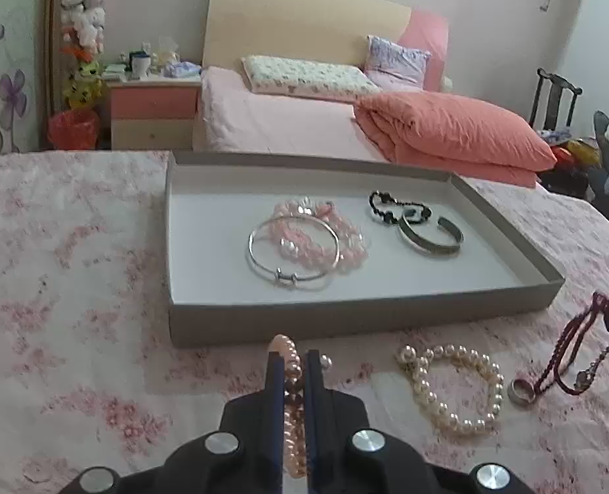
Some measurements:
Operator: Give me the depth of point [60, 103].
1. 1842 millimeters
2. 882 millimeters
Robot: 1
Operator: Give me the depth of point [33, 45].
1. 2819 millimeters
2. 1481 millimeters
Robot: 2
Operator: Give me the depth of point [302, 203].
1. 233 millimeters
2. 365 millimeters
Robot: 2
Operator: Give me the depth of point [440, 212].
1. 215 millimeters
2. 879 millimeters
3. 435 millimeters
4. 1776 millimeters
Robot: 3
